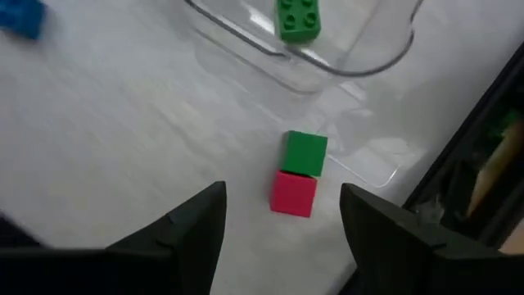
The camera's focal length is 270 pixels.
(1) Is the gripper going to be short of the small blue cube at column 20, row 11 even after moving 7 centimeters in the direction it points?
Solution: yes
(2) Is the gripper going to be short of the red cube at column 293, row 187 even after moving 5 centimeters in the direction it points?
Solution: yes
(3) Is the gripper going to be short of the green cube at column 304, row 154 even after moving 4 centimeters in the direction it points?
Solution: yes
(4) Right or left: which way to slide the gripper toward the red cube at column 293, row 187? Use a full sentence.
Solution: To reach the red cube at column 293, row 187, the hand has to go right.
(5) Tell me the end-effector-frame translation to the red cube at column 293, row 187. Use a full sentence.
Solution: Using the gripper's own axes, the move from the fingertips to the red cube at column 293, row 187 is 1.3 centimeters right, 4.1 centimeters down and 8.0 centimeters forward.
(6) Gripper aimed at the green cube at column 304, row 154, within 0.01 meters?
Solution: no
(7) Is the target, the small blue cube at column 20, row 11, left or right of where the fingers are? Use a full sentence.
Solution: The side of the gripper that the small blue cube at column 20, row 11 is on is the left.
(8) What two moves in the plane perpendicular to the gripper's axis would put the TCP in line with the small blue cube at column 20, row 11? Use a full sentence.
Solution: The sideways and vertical offset from the gripper's axis to the small blue cube at column 20, row 11 is 19.5 centimeters left and 8.2 centimeters up.
